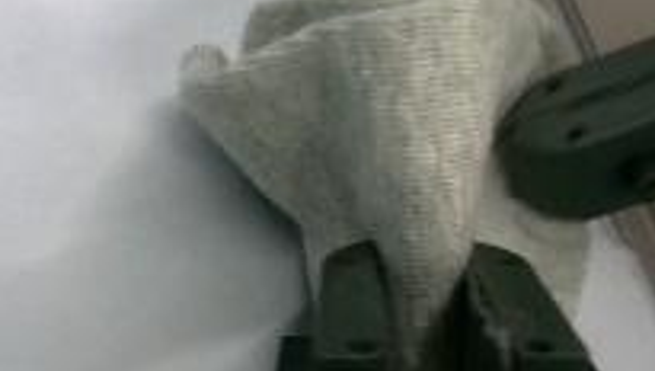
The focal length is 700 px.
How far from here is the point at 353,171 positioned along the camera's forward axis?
0.312 feet

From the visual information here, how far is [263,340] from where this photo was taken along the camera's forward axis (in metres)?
0.124

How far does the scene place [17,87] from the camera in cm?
11.3

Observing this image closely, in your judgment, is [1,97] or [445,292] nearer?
[445,292]

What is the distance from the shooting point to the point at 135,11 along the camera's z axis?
127mm

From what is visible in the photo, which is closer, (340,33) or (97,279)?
(340,33)

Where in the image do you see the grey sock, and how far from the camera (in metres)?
[407, 139], 0.091 metres

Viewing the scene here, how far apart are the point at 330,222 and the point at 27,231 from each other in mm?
47

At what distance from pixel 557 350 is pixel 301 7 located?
6.1 cm

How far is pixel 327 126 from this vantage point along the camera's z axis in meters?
0.095

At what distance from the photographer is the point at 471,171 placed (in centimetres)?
9.4

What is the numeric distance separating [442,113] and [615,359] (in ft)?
0.373

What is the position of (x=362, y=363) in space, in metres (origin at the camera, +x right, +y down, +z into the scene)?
(0.004, 0.018, 0.068)

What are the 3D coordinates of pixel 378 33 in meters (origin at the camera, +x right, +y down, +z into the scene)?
(0.007, -0.019, 0.091)

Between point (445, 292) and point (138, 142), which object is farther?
point (138, 142)

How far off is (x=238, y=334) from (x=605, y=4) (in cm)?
14.5

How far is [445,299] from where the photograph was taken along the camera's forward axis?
0.092 meters

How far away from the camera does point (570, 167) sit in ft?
0.382
